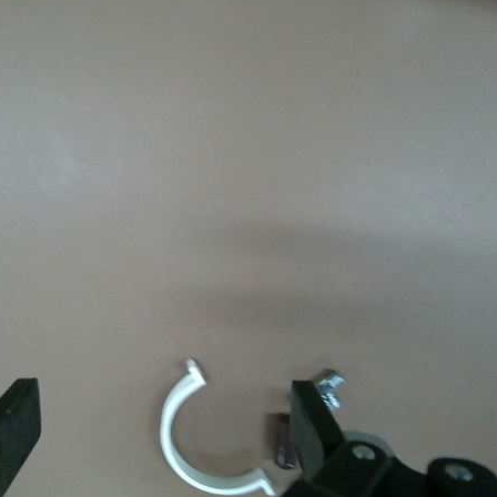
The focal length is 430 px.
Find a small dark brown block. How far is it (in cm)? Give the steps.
Pixel: (284, 448)
Edges: (285, 414), (285, 469)
Size in pixels = 469 - 414 = 55 px
Physical size ≈ 6.8 cm
Depth = focal length · physical size / size in pixels = 430 · 6.8 / 55 = 53.2 cm
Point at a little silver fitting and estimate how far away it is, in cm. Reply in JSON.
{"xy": [331, 384], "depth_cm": 53.0}
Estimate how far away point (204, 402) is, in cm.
54.6
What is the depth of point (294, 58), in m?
0.51
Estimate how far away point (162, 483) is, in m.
0.56
